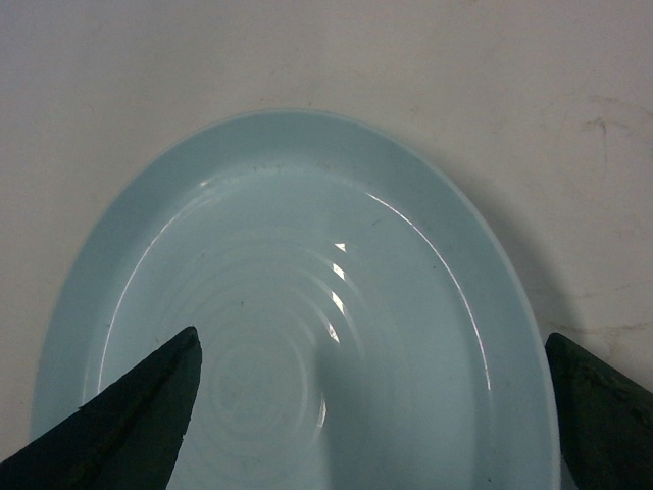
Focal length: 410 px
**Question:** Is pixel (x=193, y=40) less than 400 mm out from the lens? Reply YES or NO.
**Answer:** YES

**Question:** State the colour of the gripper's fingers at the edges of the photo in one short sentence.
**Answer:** The gripper's fingers are very dark, almost black.

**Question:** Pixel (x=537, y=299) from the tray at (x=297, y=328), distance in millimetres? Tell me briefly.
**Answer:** That's roughly 70 mm.

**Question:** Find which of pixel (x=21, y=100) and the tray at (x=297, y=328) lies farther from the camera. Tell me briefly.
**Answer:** My answer is pixel (x=21, y=100).

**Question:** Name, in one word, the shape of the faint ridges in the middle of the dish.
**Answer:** Rings

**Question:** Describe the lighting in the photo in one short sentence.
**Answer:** The lighting is rather dim, with a few small bright reflections.

